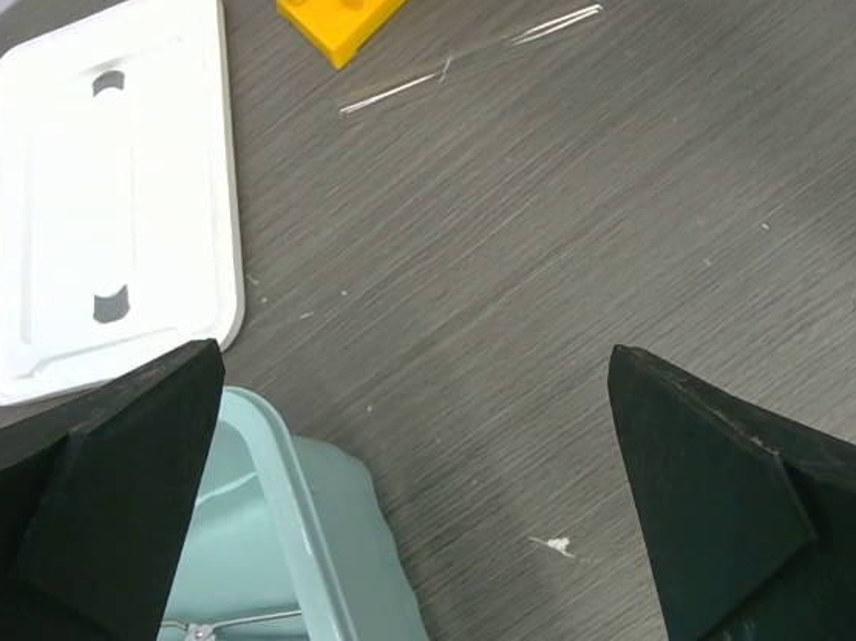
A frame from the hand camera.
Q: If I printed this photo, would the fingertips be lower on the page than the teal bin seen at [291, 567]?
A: No.
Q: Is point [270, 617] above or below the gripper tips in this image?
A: Point [270, 617] appears below the gripper tips in the image.
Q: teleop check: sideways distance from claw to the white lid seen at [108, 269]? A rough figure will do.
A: 0.22m to the left, roughly.
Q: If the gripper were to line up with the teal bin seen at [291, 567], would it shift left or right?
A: Left.
